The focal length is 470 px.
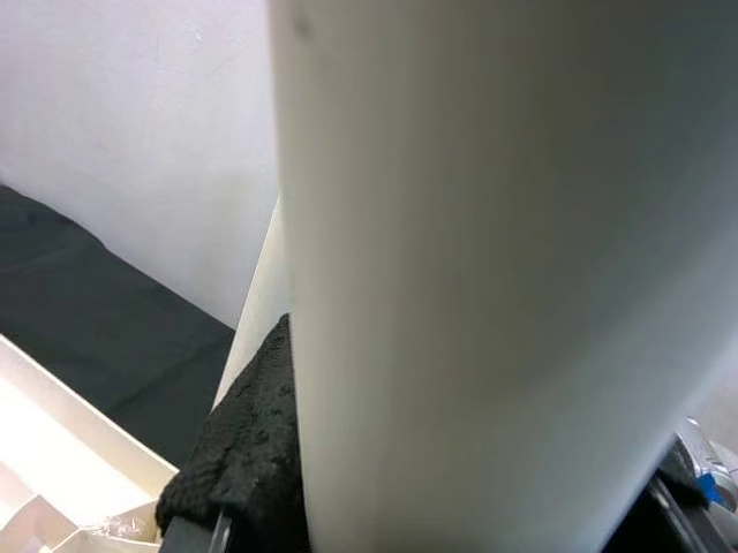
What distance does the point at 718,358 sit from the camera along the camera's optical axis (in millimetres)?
64

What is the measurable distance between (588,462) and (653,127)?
4.2 cm

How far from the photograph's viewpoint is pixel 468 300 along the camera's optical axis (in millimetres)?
50

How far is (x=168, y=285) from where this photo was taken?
0.56 metres

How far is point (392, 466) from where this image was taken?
61 millimetres

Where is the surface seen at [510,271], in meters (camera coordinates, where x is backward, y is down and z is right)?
(-0.048, -0.001, 0.014)

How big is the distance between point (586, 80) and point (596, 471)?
1.96 inches

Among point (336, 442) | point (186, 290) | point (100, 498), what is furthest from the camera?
point (186, 290)

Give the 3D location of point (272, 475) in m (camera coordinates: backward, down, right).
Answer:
(-0.064, 0.027, -0.014)

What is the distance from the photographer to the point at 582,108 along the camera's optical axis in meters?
0.04

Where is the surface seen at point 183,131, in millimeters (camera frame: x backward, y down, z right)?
(-503, -156, -201)

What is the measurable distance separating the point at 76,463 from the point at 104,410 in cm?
6.4

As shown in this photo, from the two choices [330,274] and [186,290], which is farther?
[186,290]

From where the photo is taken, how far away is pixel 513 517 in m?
0.06

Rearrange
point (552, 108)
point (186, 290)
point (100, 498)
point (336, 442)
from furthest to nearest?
1. point (186, 290)
2. point (100, 498)
3. point (336, 442)
4. point (552, 108)

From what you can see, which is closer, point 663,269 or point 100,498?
point 663,269

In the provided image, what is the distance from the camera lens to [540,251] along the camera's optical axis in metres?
0.05

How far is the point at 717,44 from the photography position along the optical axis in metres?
0.04

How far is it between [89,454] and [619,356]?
0.34 m

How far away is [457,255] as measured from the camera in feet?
0.16

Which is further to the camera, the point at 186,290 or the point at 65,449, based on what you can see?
the point at 186,290

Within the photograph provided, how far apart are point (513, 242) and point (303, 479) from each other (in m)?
0.04

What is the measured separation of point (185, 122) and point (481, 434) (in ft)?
1.72
